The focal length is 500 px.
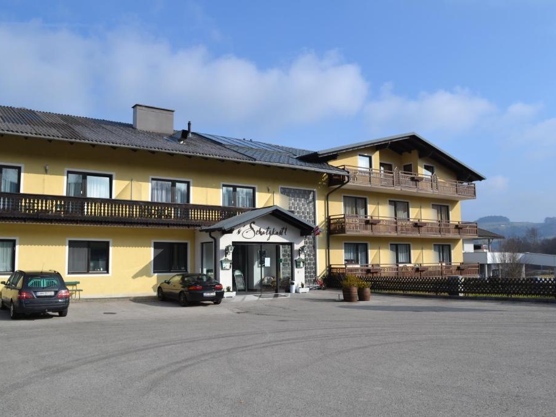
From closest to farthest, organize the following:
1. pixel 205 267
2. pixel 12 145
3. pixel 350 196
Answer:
1. pixel 12 145
2. pixel 205 267
3. pixel 350 196

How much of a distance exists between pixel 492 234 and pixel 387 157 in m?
30.8

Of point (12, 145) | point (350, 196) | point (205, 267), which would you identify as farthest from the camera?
point (350, 196)

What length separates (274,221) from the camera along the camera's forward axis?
78.2ft

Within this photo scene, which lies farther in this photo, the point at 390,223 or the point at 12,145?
the point at 390,223

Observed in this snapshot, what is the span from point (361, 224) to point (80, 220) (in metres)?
16.1

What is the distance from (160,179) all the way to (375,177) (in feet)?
44.9

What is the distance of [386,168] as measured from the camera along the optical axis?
34.6 meters

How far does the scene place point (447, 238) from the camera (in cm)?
3605

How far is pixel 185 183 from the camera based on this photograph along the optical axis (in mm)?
24524

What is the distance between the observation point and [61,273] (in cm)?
2080

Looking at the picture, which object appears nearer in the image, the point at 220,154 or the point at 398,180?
the point at 220,154

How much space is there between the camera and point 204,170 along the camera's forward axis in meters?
25.1

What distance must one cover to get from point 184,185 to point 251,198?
12.9ft

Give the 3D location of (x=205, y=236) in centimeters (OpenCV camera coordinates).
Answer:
(-338, 132, 2339)

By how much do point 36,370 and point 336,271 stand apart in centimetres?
2208

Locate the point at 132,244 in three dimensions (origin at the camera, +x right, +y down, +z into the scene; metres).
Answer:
(-6.62, 1.63, 22.57)

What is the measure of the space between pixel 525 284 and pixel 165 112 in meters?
19.9

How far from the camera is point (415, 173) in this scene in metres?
34.0

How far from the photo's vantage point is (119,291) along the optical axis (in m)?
22.0

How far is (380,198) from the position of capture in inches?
1297

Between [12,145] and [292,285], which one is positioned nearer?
[12,145]

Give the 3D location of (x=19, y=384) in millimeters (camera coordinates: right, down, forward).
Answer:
(-3862, 2624, 7383)
